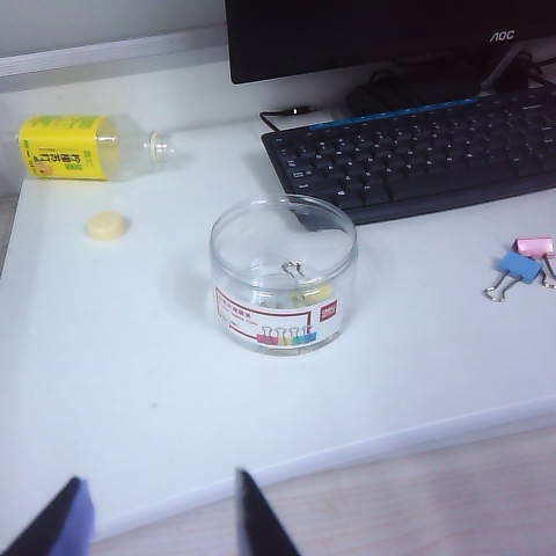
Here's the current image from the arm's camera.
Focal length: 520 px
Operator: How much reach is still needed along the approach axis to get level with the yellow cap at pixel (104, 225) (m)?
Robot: 0.377 meters
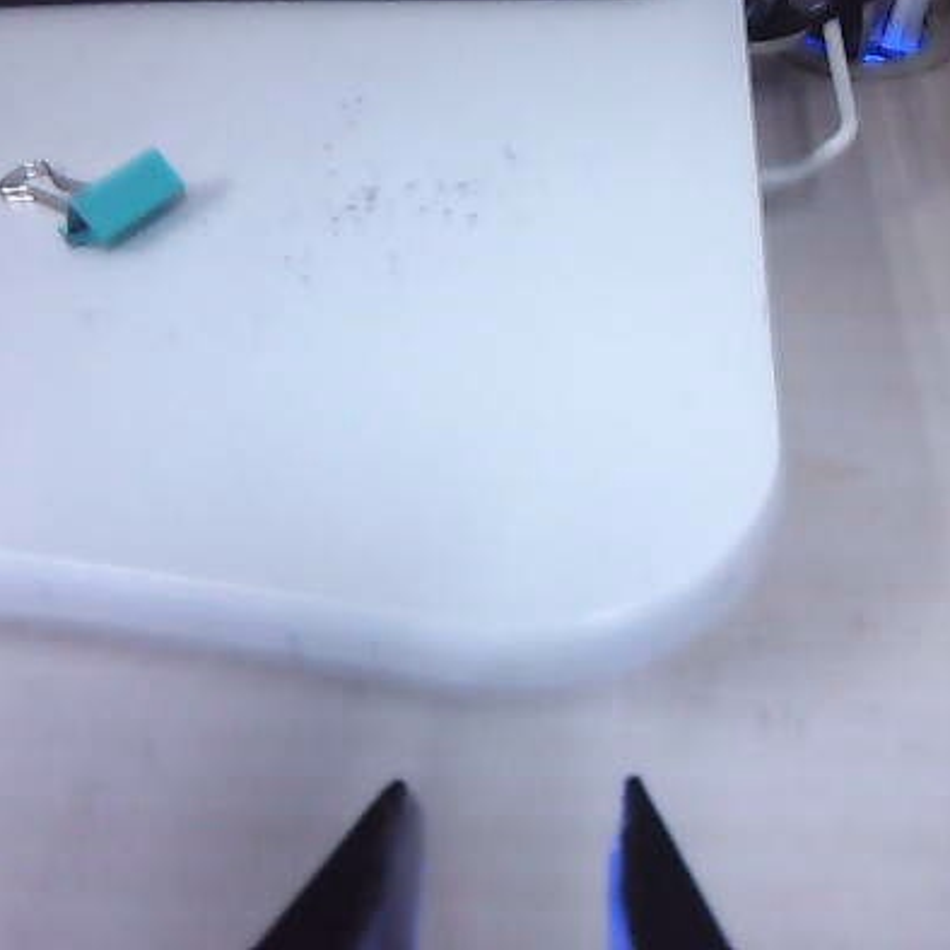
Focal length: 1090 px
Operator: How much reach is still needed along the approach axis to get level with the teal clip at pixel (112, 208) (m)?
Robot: 0.170 meters
